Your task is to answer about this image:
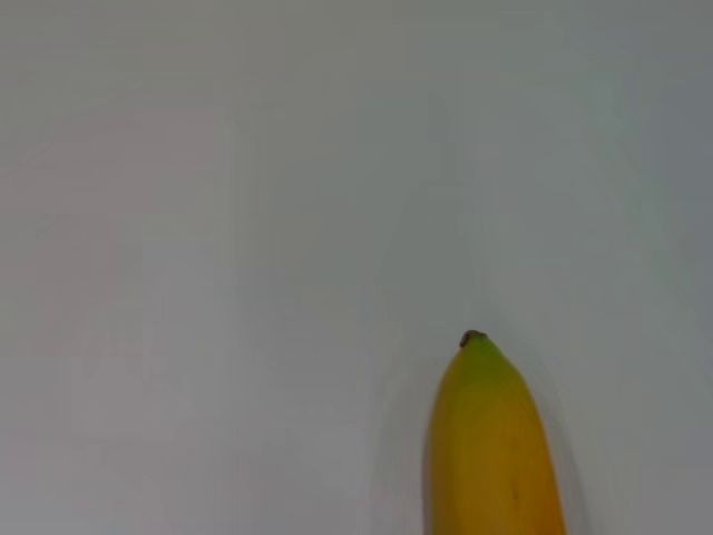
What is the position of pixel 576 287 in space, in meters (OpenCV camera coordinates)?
(0.083, 0.006, 0.250)

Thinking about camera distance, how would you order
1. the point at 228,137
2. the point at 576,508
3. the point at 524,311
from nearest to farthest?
the point at 576,508 → the point at 524,311 → the point at 228,137

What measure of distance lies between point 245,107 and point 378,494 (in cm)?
18.0

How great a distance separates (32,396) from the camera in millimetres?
231

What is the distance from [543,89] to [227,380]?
0.190m

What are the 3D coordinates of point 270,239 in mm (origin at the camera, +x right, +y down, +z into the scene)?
(-31, -12, 266)

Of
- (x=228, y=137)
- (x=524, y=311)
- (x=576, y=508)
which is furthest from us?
(x=228, y=137)

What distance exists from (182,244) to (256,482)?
100mm

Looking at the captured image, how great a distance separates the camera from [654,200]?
0.886 ft

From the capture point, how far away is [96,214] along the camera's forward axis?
0.276 metres

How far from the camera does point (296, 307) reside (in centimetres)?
24.8

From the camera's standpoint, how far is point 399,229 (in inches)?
10.51

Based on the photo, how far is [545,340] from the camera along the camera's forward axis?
0.238 meters

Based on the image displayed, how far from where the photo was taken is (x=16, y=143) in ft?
0.978

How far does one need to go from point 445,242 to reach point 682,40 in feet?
0.531

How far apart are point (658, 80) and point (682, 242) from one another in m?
0.088

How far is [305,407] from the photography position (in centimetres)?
22.7

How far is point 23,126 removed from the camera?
303mm

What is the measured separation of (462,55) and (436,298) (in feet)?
0.438

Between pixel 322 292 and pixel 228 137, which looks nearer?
pixel 322 292

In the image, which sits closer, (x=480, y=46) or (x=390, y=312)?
(x=390, y=312)

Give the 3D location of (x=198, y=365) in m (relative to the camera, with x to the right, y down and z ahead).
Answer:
(-0.052, 0.033, 0.236)

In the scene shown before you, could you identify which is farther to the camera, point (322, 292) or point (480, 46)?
point (480, 46)
